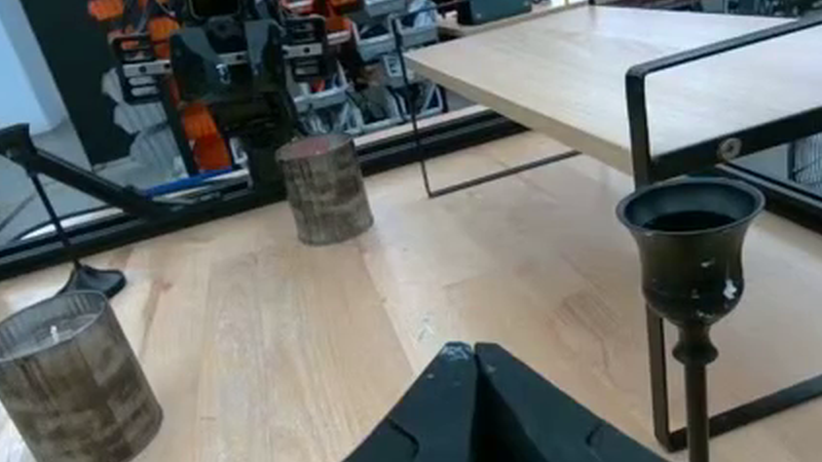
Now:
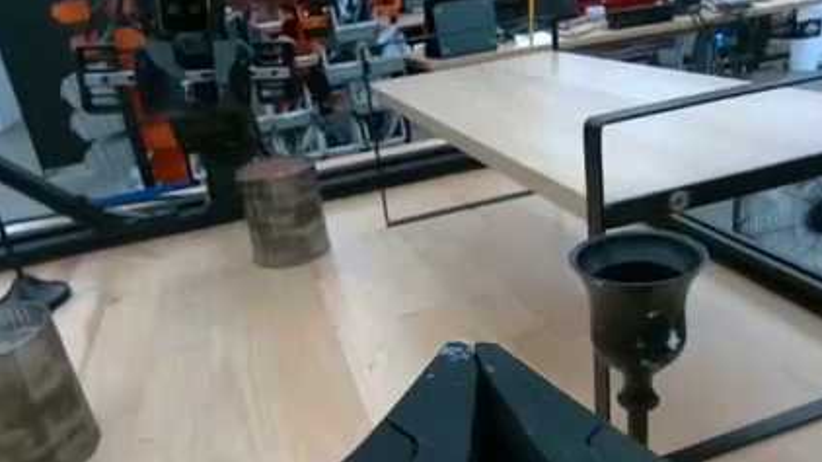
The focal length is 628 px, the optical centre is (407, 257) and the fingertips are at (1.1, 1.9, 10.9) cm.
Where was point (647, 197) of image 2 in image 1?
[696, 147]
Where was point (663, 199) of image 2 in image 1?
[713, 148]
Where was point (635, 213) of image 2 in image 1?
[684, 165]
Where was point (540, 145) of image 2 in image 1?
[581, 102]
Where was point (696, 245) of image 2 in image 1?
[752, 191]
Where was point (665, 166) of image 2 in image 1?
[714, 113]
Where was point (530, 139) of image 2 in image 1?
[571, 97]
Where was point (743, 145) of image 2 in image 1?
[797, 85]
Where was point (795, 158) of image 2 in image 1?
out of view
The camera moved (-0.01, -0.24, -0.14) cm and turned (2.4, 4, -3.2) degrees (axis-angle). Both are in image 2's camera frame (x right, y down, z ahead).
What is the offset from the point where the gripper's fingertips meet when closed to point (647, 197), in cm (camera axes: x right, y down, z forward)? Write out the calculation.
Match in image 1: (696, 147)
Lens distortion: small
With the camera's turn undone = (696, 147) rotated by (-2.4, -4, 3.2) degrees = (648, 191)
Parallax in y = 191 - 197 = -6 px, too small to triangulate
Estimated depth ≈ 25.4 cm
Right of the camera = (x - centre x) * depth / focal length = (647 - 407) * 25.4 / 628 = 9.7 cm
Down from the camera = (y - centre y) * depth / focal length = (197 - 257) * 25.4 / 628 = -2.4 cm
Offset = (right, down, depth) - fingertips = (9.7, -2.4, 25.4) - (1.1, 1.9, 10.9) = (8.6, -4.3, 14.5) cm
Would closing now pinch that exact spot? no
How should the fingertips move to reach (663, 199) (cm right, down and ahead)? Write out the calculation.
Match in image 1: (713, 148)
Lens distortion: small
With the camera's turn undone = (713, 148) rotated by (-2.4, -4, 3.2) degrees = (664, 193)
Parallax in y = 193 - 199 = -6 px, too small to triangulate
Estimated depth ≈ 25.7 cm
Right of the camera = (x - centre x) * depth / focal length = (663 - 407) * 25.7 / 628 = 10.5 cm
Down from the camera = (y - centre y) * depth / focal length = (199 - 257) * 25.7 / 628 = -2.4 cm
Offset = (right, down, depth) - fingertips = (10.5, -2.4, 25.7) - (1.1, 1.9, 10.9) = (9.4, -4.3, 14.8) cm
Would closing now pinch that exact spot? no
